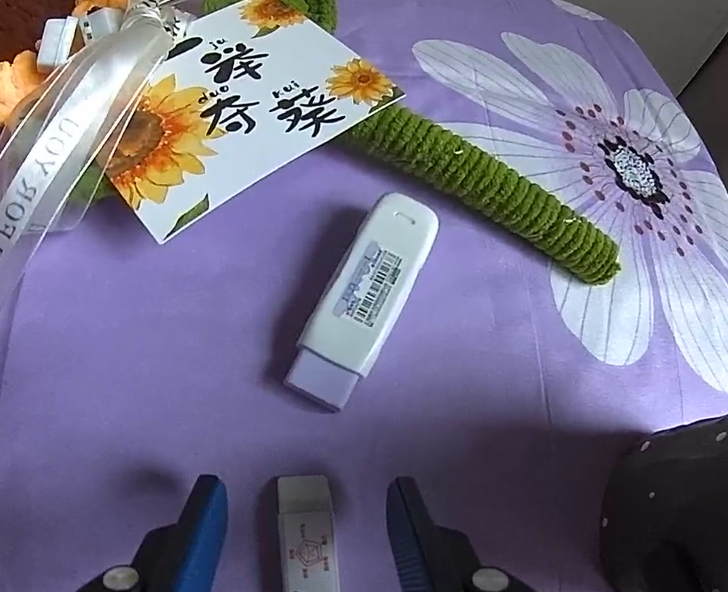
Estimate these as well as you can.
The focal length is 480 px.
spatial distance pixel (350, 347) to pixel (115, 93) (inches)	4.4
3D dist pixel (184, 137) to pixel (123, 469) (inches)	4.4
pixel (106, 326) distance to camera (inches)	5.6
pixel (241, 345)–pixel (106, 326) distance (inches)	1.9
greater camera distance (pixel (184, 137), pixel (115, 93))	pixel (184, 137)
